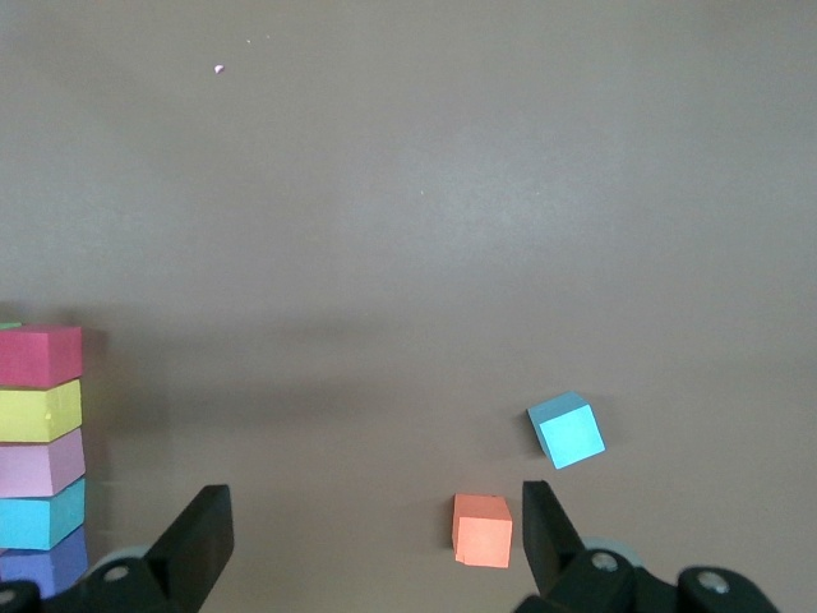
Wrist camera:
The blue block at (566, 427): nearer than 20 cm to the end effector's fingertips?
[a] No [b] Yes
a
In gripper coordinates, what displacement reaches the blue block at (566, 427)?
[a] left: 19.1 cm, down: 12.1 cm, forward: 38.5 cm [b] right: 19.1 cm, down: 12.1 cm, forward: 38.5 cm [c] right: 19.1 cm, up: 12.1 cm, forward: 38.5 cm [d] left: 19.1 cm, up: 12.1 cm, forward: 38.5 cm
b
